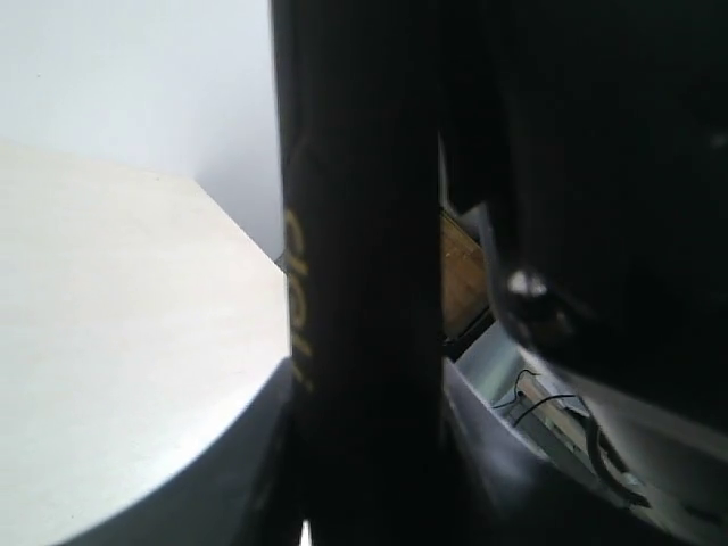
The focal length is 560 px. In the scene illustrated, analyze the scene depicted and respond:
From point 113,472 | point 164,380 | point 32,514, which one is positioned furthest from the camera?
point 164,380

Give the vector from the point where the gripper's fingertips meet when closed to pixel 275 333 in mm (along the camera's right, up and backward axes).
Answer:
(-102, -68, -529)

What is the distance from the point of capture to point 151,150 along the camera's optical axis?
769 millimetres

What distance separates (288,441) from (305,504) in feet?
0.06

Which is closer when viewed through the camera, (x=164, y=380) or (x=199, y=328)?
(x=164, y=380)

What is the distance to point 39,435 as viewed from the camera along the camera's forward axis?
328 mm

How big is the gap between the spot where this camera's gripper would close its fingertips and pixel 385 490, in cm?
4.0

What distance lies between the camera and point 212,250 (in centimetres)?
70.8

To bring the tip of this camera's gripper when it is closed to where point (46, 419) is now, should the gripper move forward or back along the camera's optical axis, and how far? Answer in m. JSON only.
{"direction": "forward", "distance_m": 0.220}

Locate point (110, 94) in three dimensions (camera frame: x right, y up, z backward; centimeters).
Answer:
(-29.0, 17.7, -65.3)

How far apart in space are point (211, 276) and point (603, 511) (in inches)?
24.34

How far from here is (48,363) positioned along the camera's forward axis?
0.38m

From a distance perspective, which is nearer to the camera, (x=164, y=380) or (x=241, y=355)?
(x=164, y=380)

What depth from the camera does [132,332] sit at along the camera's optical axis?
464 millimetres

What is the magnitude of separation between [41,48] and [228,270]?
11.90 inches

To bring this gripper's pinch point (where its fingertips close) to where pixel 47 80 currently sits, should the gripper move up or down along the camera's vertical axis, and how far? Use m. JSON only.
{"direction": "up", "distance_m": 0.203}

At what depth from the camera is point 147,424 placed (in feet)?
1.29

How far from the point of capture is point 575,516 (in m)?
0.06

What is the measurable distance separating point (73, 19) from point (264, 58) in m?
0.30

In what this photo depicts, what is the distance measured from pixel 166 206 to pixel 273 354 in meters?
0.26

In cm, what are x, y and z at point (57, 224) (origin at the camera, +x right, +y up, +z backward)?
(-27.6, 2.1, -51.3)

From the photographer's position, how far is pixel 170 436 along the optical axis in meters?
0.40

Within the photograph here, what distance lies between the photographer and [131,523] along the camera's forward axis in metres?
0.06

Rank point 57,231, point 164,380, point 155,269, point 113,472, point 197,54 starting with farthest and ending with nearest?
point 197,54 → point 155,269 → point 57,231 → point 164,380 → point 113,472

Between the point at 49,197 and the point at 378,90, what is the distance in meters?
0.56

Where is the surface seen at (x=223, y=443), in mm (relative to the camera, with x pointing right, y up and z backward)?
(-19, -27, -77)
